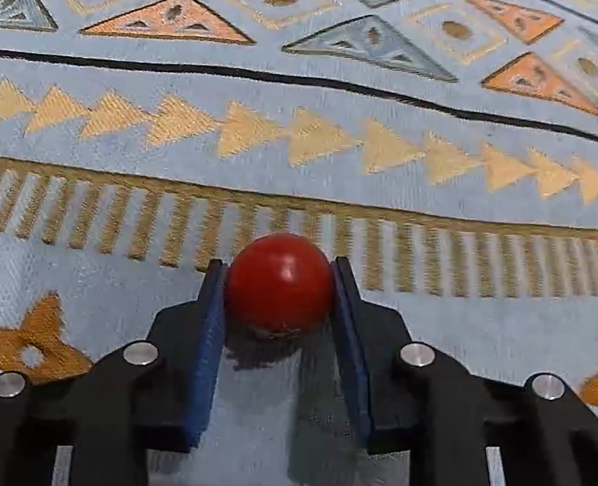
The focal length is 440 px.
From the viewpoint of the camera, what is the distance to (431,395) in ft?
0.228

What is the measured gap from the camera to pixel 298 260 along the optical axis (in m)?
0.105

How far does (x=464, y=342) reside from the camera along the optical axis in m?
0.133

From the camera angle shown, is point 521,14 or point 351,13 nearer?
point 351,13

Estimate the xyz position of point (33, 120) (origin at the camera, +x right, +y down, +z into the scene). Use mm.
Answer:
(-106, -45, 147)

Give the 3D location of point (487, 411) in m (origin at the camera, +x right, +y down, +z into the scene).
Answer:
(0.033, 0.031, 0.069)

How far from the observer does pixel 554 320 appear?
141 millimetres

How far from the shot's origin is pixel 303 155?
158mm

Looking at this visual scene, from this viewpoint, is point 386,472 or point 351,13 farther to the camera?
point 351,13

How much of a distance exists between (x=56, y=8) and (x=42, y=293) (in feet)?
0.513

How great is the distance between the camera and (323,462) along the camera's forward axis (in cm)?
11.2

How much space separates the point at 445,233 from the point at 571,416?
9.7 centimetres

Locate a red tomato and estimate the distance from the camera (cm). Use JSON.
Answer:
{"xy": [280, 292], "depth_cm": 10.2}

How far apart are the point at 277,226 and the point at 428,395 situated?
0.084 m

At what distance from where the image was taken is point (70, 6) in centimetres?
18.2

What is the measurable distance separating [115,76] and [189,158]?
0.057m

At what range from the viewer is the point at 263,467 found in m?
0.109

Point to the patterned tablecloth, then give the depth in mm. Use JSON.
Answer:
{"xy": [205, 64], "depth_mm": 174}

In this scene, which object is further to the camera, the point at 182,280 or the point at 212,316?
the point at 182,280
